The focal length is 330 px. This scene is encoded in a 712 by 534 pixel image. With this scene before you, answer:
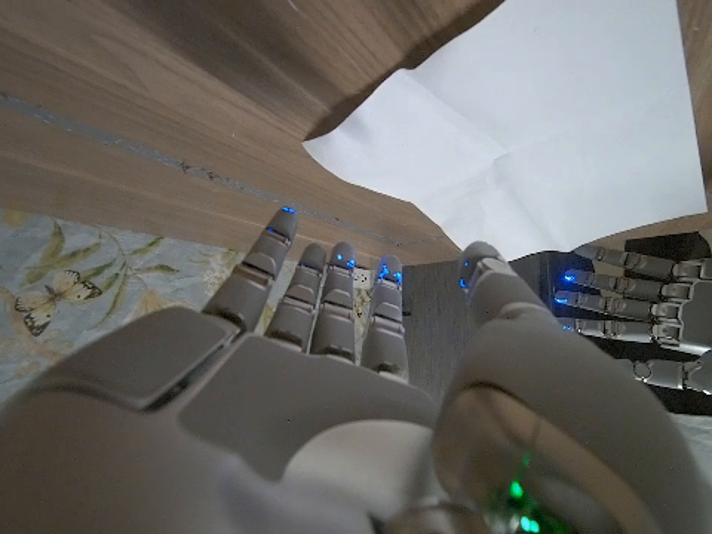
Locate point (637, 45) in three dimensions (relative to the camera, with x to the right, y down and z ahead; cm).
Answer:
(13.9, -10.1, 16.3)

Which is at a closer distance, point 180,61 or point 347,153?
point 180,61

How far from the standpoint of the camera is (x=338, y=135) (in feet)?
0.749

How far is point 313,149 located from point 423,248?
386mm

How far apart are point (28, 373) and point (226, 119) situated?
1.310ft

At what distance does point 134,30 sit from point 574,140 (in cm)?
27.9

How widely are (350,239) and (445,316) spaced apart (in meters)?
1.604

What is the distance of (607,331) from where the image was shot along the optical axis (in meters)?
0.352

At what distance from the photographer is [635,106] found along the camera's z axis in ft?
0.669

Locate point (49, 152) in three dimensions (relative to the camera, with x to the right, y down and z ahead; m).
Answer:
(-0.238, -0.082, 0.270)

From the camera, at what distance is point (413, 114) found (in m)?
0.213

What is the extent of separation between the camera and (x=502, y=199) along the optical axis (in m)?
0.314

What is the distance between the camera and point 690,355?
311 millimetres

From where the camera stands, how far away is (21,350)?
0.395 m

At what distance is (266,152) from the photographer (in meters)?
0.269

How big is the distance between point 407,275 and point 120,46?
2.011m

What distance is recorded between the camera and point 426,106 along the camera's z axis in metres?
0.206

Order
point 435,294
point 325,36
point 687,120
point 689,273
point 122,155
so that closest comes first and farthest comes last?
point 325,36 → point 687,120 → point 122,155 → point 689,273 → point 435,294

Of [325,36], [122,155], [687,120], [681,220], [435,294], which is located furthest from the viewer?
[435,294]

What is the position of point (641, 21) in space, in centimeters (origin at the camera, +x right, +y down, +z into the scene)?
(13.0, -10.3, 15.0)

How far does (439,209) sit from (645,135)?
0.166m

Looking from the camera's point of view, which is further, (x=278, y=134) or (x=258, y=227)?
(x=258, y=227)
